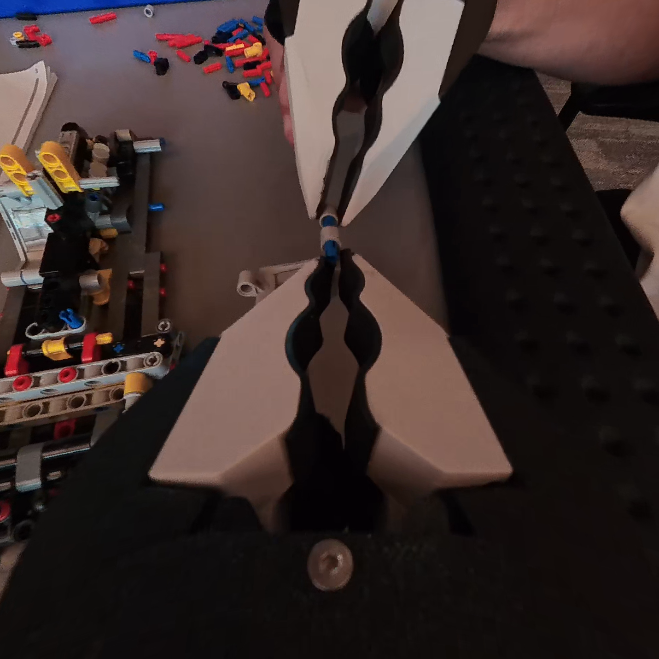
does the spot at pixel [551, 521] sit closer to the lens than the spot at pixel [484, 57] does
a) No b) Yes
b
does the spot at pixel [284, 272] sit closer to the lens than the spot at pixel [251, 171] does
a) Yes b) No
a
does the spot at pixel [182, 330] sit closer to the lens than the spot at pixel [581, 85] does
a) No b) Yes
b
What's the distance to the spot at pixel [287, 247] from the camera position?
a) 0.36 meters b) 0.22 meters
b
